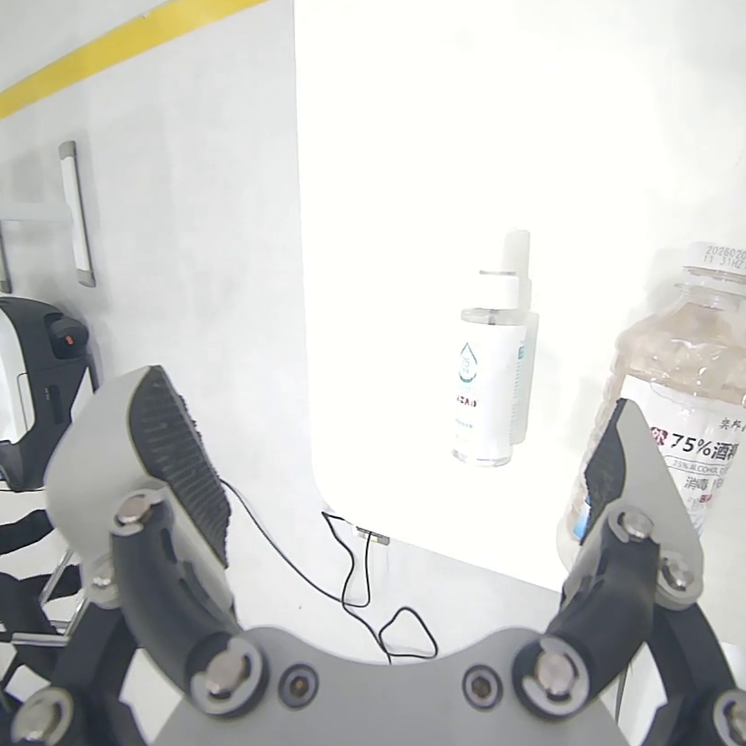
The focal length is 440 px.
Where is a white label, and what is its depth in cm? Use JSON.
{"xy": [489, 349], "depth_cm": 24.8}
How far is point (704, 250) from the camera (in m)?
0.189
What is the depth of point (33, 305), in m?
1.536
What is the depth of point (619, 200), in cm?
23.1
